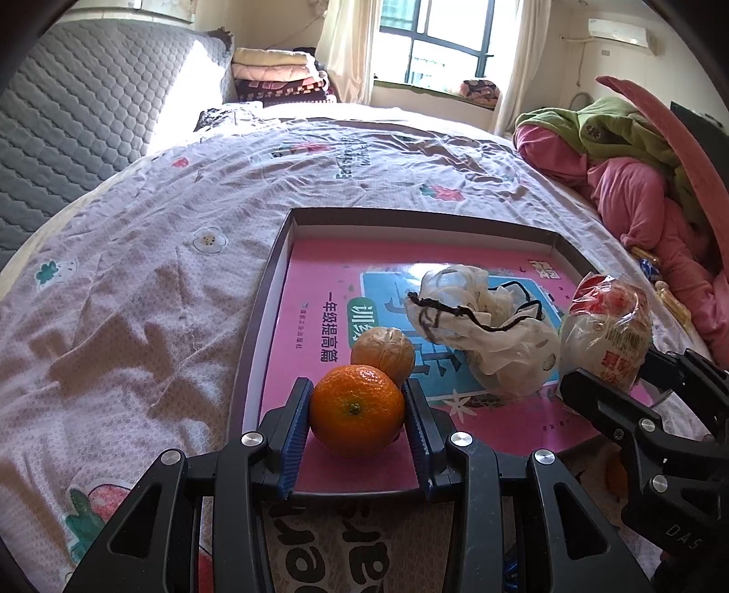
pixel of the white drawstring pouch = (x=483, y=328)
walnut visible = Yes.
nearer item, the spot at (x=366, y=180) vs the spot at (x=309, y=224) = The spot at (x=309, y=224).
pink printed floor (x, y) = (x=315, y=273)
